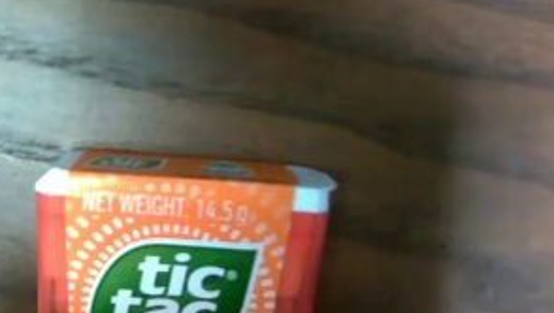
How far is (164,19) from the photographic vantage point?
0.286 feet

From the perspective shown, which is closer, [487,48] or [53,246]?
[53,246]

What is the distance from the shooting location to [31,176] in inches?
3.45

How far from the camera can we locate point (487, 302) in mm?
103

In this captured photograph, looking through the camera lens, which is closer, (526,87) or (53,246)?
(53,246)

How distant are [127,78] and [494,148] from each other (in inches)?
2.18

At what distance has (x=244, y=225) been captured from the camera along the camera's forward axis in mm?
78

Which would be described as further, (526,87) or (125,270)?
(526,87)

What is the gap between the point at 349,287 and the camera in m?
0.099

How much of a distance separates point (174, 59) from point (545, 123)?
5.6 centimetres

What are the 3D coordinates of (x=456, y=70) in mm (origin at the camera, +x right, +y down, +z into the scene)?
(25, -12, 95)

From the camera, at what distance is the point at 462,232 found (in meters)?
0.100

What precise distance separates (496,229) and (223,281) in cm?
4.6

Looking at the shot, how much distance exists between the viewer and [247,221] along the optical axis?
0.255ft

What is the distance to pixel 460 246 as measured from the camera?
10.0cm

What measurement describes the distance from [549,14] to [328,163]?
0.037 meters

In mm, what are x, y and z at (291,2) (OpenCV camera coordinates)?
(2, -22, 90)

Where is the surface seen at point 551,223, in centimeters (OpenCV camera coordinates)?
(4.1, 1.0, 10.2)

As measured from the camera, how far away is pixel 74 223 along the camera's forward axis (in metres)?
0.074

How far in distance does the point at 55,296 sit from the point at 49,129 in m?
0.026

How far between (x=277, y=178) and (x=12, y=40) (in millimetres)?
43
